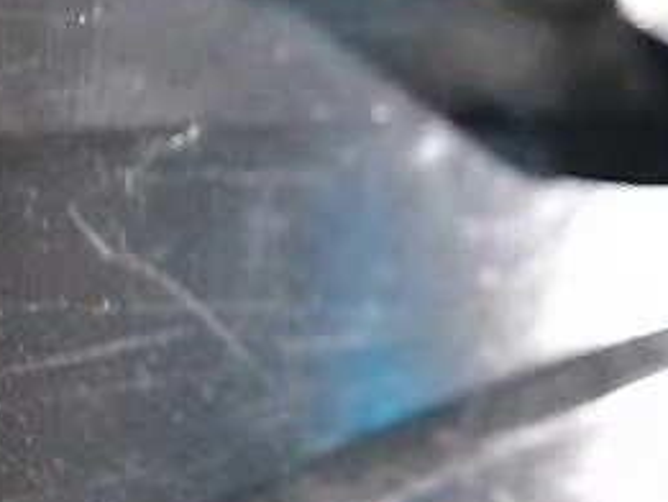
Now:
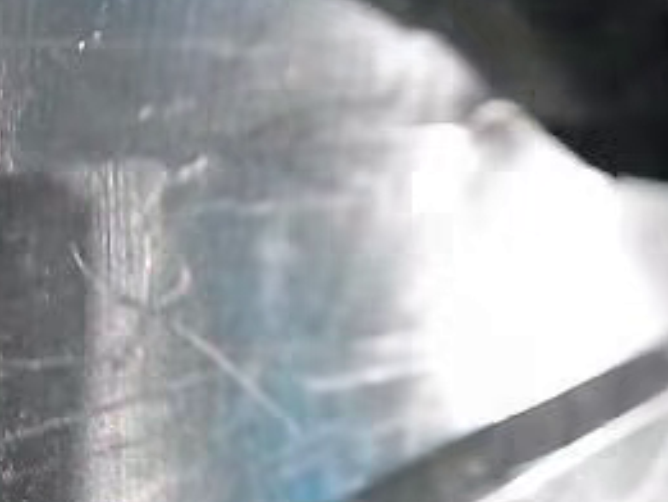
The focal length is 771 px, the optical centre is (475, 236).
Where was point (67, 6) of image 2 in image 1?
moved
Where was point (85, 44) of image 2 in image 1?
moved
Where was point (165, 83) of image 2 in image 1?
moved
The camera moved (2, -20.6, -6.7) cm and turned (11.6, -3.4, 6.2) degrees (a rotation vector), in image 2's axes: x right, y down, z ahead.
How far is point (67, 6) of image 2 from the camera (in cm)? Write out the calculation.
Same point in image 1: it moved, so can't triangulate
Depth ~ 6.1 cm
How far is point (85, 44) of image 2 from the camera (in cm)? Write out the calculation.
Same point in image 1: it moved, so can't triangulate
Depth ~ 6.2 cm
